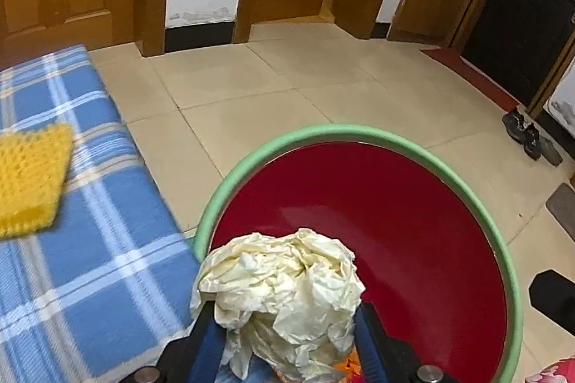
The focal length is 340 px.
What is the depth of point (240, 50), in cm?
147.4
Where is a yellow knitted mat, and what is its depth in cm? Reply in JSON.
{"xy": [12, 183], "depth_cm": 14.0}
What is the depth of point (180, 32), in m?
1.305
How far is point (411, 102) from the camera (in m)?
1.519
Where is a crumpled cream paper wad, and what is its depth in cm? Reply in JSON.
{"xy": [282, 283], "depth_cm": 10.3}
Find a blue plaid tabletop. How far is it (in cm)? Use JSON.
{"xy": [37, 300], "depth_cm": 12.5}
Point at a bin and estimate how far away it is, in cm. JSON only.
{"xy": [513, 294], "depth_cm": 21.7}
